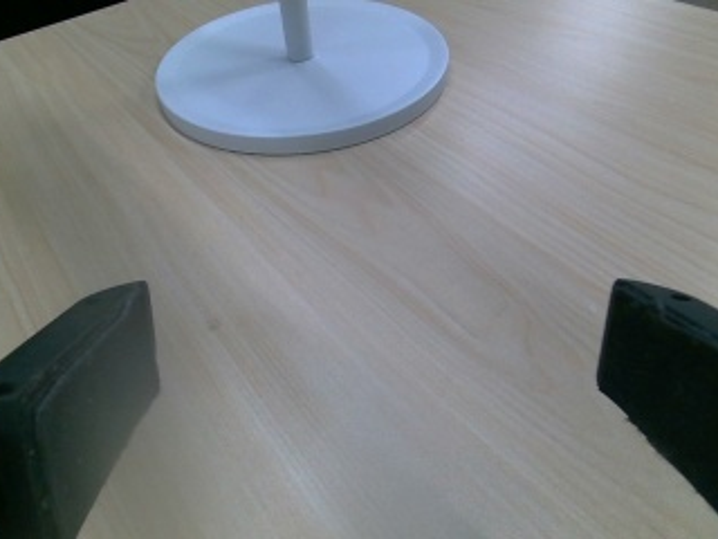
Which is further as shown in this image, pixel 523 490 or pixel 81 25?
pixel 81 25

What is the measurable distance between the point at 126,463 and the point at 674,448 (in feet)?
0.536

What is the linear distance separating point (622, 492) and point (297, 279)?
5.69 inches

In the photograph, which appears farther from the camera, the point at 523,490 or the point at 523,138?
the point at 523,138

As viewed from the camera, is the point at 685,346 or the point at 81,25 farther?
the point at 81,25

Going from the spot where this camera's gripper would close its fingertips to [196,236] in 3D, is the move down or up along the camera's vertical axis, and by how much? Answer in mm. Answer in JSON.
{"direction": "up", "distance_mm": 25}

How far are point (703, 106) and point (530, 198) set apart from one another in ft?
0.461

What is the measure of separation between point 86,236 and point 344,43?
22.2 cm

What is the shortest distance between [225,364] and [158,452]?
40mm

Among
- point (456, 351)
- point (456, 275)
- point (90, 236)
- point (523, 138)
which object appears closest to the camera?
point (456, 351)

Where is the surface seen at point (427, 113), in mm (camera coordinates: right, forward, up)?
(42, 306, 97)

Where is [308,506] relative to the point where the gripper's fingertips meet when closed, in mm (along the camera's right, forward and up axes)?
(-19, 45, -69)

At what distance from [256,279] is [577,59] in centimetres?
27.6

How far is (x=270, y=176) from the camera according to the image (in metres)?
0.272

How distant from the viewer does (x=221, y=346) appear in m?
0.198

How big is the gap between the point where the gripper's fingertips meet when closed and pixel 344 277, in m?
0.109

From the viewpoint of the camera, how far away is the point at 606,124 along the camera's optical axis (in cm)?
29.0

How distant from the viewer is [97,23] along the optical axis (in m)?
0.432

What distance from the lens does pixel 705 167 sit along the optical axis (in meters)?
0.262

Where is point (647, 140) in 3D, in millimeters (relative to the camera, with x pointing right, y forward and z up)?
(160, 279, 72)

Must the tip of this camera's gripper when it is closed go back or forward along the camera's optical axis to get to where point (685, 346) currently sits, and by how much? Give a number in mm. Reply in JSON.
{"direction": "back", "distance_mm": 36}

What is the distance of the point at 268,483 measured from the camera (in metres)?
0.162

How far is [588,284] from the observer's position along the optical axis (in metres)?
0.215

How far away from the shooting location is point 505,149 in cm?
27.9

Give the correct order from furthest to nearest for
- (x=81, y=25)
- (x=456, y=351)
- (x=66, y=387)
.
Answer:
(x=81, y=25), (x=456, y=351), (x=66, y=387)

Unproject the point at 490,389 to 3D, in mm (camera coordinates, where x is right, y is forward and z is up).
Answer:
(48, 183, -45)

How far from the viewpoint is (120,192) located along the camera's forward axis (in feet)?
0.881
